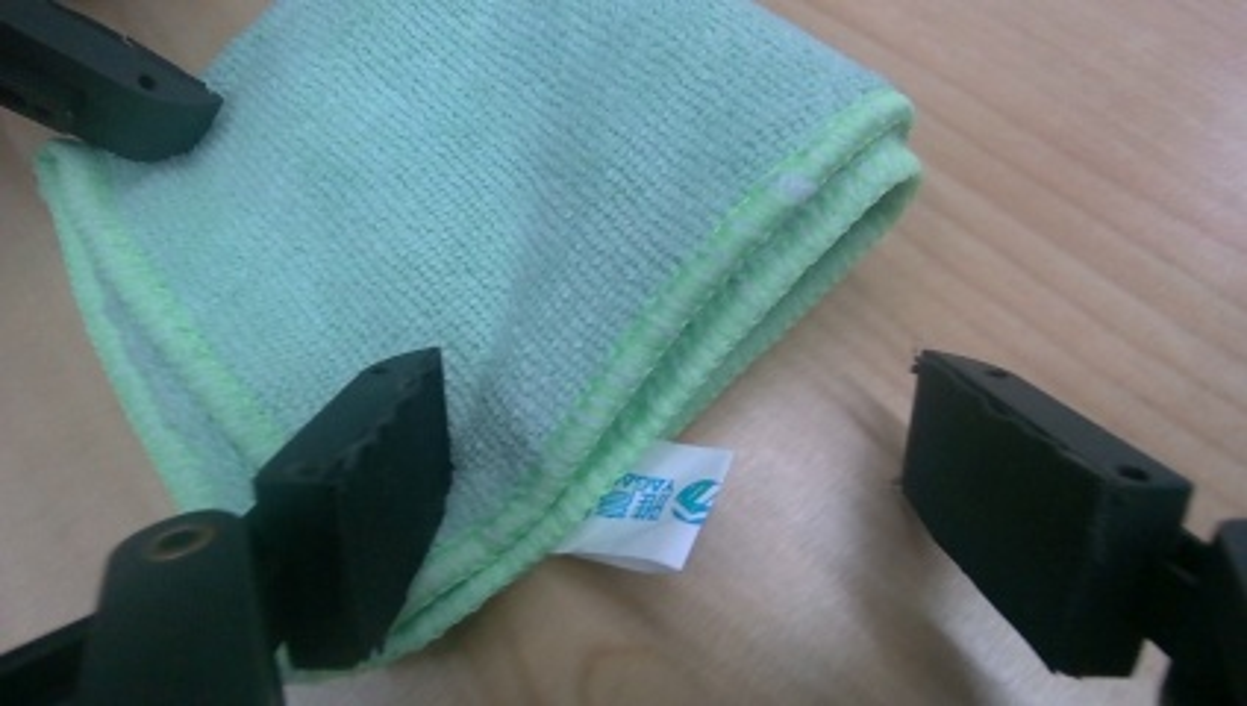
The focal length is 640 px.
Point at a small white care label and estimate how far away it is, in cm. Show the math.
Position in the image: (639, 530)
Edges: (617, 563), (672, 446)
Size in the image = sqrt((672 - 617)**2 + (563 - 446)**2) = 129 px
Physical size ~ 1.9 cm
Depth = focal length * physical size / size in the image = 640 * 1.9 / 129 = 9.4 cm
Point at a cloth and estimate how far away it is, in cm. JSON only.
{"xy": [560, 186], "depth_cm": 9.1}
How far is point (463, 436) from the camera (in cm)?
8.8
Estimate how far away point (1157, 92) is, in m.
0.136
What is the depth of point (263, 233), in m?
0.104
